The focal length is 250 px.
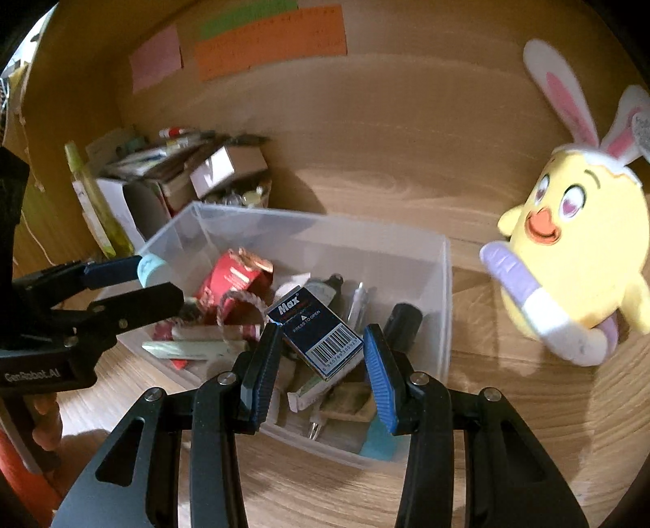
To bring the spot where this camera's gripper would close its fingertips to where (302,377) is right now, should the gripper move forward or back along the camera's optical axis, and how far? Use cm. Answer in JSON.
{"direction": "forward", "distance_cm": 4.8}

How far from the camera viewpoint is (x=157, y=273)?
13.6 cm

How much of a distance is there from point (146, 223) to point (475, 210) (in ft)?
1.329

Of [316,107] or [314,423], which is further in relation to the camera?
[316,107]

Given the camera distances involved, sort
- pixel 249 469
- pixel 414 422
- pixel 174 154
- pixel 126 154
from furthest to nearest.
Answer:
pixel 126 154
pixel 174 154
pixel 249 469
pixel 414 422

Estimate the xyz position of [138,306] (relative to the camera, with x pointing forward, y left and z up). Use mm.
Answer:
(97, 88, -18)

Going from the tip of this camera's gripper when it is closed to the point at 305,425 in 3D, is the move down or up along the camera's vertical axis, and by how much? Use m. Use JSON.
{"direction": "down", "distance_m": 0.073}

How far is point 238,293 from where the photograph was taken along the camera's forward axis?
211mm

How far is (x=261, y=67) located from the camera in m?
0.218

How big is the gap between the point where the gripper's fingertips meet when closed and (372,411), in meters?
0.051

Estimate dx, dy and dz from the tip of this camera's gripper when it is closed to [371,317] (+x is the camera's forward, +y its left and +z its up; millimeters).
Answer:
(87, -44, -6)

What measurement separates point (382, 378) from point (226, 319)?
166mm

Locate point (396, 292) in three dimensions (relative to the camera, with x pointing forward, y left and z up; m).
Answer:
(0.227, -0.071, -0.021)

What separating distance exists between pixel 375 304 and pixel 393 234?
0.071 metres

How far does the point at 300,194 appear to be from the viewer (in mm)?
329

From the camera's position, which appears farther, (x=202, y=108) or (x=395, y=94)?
(x=202, y=108)

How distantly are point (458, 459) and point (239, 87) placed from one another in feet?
1.420

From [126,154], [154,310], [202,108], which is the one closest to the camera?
[154,310]

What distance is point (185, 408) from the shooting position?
0.217 feet

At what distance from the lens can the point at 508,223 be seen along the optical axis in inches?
8.52

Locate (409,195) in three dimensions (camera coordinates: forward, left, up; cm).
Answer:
(27.4, -10.5, 8.7)

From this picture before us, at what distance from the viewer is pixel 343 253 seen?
0.220 m

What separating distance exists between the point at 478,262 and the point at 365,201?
0.159m

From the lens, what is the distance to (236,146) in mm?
260

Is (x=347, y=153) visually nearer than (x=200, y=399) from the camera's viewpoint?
No

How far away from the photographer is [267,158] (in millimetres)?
307

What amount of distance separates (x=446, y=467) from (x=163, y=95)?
491 millimetres
